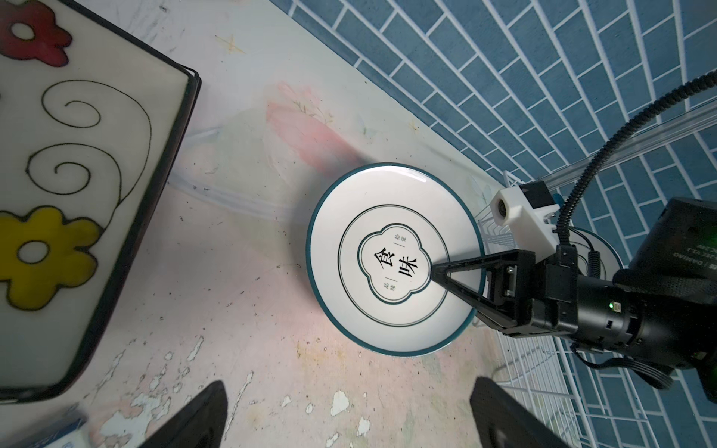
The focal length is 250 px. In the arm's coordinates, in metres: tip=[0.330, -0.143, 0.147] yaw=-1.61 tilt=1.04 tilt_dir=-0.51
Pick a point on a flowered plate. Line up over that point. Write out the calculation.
Flowered plate: at (98, 98)
Where the gripper would land: (237, 377)
Gap right in the image ~ -0.121 m
Gap up in the image ~ 0.153 m
Image right, in the arm's axes = (cos(yaw), sin(yaw)) = (cos(-1.61), sin(-1.61)) = (-0.039, -0.999)
Image up, in the arm's axes = (-sin(yaw), cos(yaw)) = (0.999, -0.039)
Move = gap right * image right + gap up * image up = -0.121 * (-0.039, -0.999) + 0.153 * (0.999, -0.039) = (0.158, 0.115) m
Goal = tip + move = (0.330, -0.143) + (0.158, 0.115) = (0.488, -0.028) m
Length of the move = sqrt(0.158**2 + 0.115**2) = 0.195 m
Already lined up (within 0.02 m)? 0.195 >= 0.02, so no
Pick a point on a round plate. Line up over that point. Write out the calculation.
Round plate: at (392, 223)
Where the gripper would land: (237, 377)
Gap right in the image ~ 0.112 m
Gap up in the image ~ 0.131 m
Image right, in the arm's axes = (cos(yaw), sin(yaw)) = (cos(-1.61), sin(-1.61)) = (-0.039, -0.999)
Image up, in the arm's axes = (-sin(yaw), cos(yaw)) = (0.999, -0.039)
Move = gap right * image right + gap up * image up = 0.112 * (-0.039, -0.999) + 0.131 * (0.999, -0.039) = (0.127, -0.117) m
Goal = tip + move = (0.330, -0.143) + (0.127, -0.117) = (0.457, -0.260) m
Length of the move = sqrt(0.127**2 + (-0.117)**2) = 0.173 m
Already lined up (within 0.02 m)? 0.173 >= 0.02, so no
